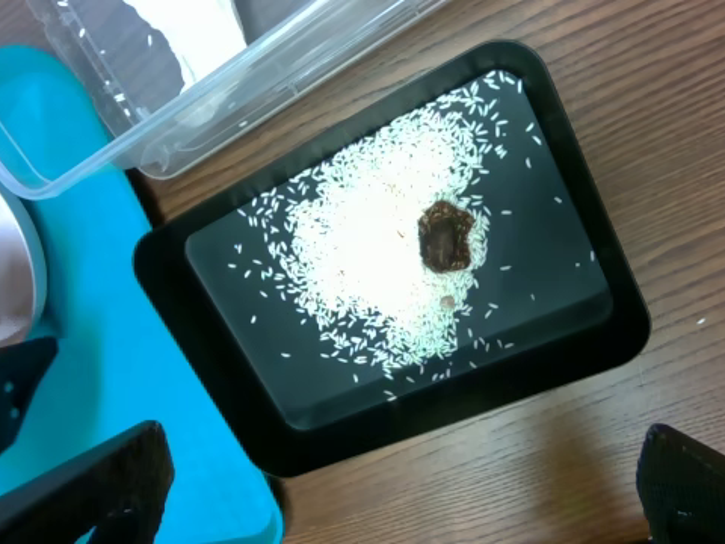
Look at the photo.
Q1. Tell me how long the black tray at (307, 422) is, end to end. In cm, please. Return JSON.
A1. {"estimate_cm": 28.4}

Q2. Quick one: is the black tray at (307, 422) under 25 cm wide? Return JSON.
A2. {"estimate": true}

